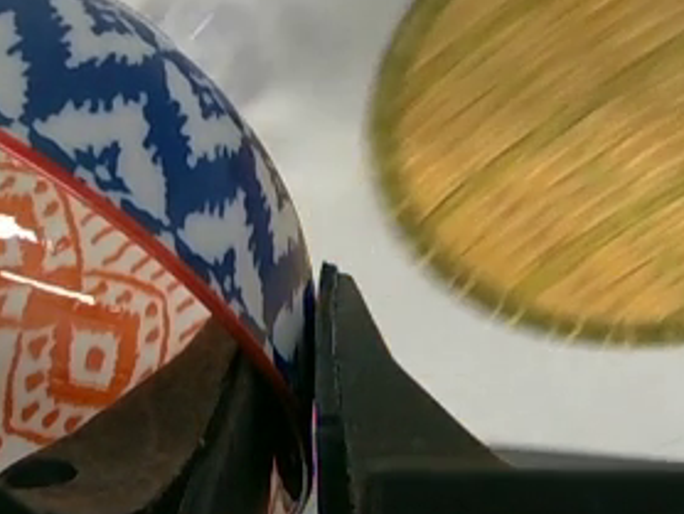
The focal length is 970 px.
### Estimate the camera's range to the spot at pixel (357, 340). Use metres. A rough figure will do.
0.11

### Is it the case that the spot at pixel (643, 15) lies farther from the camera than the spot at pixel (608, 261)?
No

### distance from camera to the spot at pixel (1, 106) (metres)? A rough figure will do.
0.09

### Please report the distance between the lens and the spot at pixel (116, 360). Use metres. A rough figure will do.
0.17

